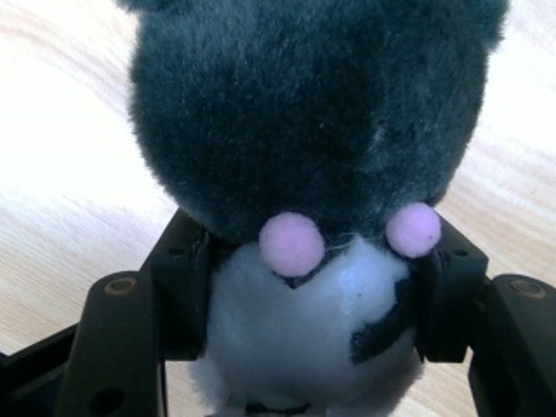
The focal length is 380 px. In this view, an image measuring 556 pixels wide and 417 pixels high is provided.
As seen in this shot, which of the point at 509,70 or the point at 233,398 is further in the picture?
the point at 509,70

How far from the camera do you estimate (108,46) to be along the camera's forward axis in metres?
0.168

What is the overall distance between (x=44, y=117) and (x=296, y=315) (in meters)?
0.164

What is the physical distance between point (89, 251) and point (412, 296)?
161 millimetres

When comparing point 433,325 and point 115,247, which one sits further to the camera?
point 115,247

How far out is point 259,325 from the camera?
0.238 feet

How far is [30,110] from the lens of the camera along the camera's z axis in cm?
17.2

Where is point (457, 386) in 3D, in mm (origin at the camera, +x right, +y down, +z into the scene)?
(95, 95, 201)

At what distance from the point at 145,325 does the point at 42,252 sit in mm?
158

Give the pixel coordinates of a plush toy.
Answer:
(303, 157)

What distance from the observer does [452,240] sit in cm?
8.1

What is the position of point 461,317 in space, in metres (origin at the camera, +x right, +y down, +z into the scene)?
(0.037, 0.022, 0.076)

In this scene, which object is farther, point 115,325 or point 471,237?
point 471,237

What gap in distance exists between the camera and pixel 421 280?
7.9cm

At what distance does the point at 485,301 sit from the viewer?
0.238 ft

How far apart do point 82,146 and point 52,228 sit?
0.143ft

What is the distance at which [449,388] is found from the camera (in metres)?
0.202

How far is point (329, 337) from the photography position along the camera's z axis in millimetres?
71
